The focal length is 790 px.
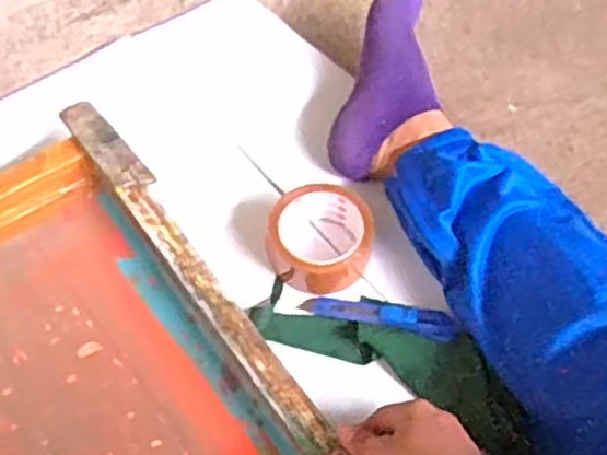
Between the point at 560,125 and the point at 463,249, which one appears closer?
the point at 463,249

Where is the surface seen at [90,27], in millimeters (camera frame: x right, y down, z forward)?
(-251, -235, 936)

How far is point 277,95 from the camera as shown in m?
0.866

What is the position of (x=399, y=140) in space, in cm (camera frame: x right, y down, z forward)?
(9.3, -8.4, 76.7)

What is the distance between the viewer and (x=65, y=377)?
0.709m

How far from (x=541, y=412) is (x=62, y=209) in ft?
1.576

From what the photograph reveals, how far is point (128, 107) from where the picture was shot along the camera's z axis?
2.811ft

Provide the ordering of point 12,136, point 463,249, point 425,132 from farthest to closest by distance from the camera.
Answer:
point 12,136 > point 425,132 > point 463,249

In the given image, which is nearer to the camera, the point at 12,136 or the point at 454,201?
the point at 454,201

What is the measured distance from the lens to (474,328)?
0.674 metres

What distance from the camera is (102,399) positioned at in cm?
70.0

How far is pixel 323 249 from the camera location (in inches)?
30.94

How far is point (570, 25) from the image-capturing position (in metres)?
0.924

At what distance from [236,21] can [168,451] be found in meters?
0.509

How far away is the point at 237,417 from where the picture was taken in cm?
68.7

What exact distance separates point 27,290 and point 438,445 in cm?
41.7

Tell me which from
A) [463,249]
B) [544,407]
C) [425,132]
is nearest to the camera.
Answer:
[544,407]

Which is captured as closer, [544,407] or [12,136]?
[544,407]

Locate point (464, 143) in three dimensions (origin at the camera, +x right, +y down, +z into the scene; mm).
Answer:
(151, -79, 747)

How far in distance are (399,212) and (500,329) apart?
161mm

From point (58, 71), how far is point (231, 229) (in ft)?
0.972

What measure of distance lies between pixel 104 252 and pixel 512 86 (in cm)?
47.9

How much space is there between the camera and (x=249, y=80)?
885 millimetres
